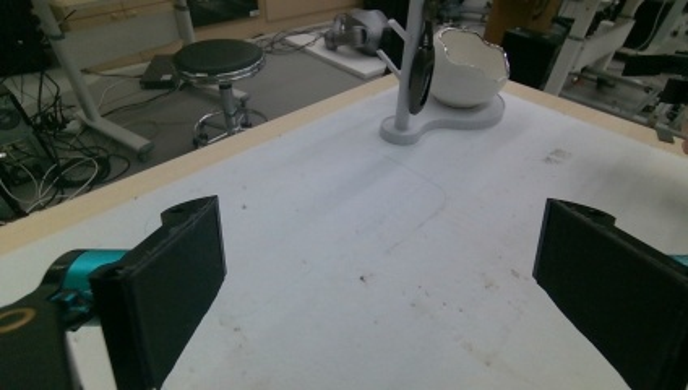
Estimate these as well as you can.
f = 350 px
Of pixel (567, 164) and pixel (344, 62), is the latter farther from the camera?
[A] Yes [B] No
A
Which of the distant bowl seen at (471, 72) and pixel (357, 205) is the camera farther from?
[A] the distant bowl seen at (471, 72) [B] pixel (357, 205)
A
Given 30 in, is pixel (215, 307) nearer the camera than that?
[A] Yes [B] No
A
How far would I have to move to get from pixel (377, 255) to the distant bowl seen at (471, 72) in a straight line?
[A] 12.2 in [B] 2.9 in [C] 5.9 in
A
